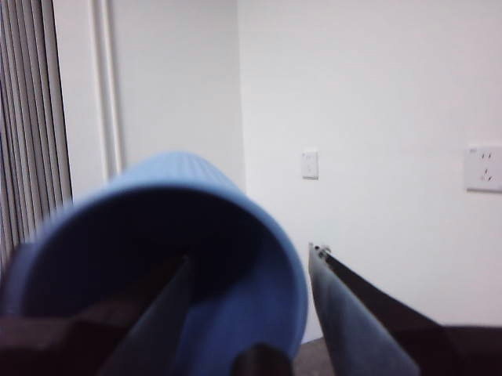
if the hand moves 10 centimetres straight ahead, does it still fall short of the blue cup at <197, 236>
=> no
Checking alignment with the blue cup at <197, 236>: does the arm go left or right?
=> left
